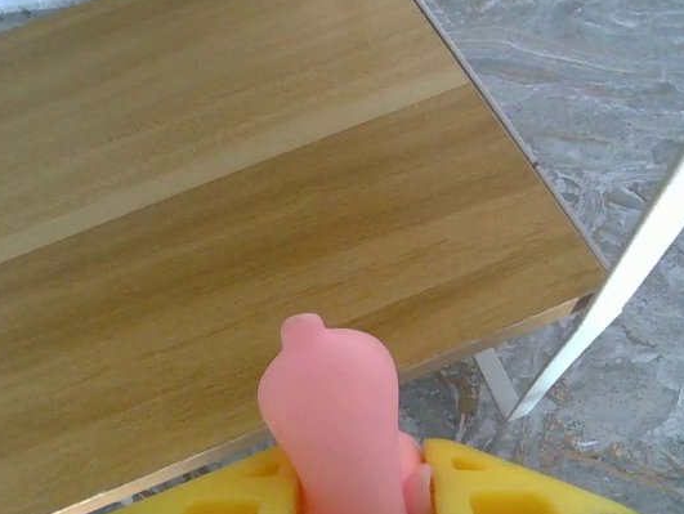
Query: is pixel [147, 326] more distant from the lens than pixel [277, 392]
Yes or no?
Result: yes
Query: is pixel [186, 17] more distant from the lens than the white corner leg at [661, 205]
Yes or no?
Result: yes
Query: is pixel [8, 403] more distant from the lens than pixel [579, 165]
Yes or no?
Result: no
Query: is pixel [408, 477] more distant from the lens than pixel [199, 18]
Yes or no?
Result: no
Query: Work out how far the white corner leg at [661, 205] is from pixel [277, 392]. (Unit: millimeters)
Result: 70 millimeters
Query: Please determine how far apart pixel [8, 403] and pixel [186, 17] are. (Unit: millimeters)
Result: 151 millimeters
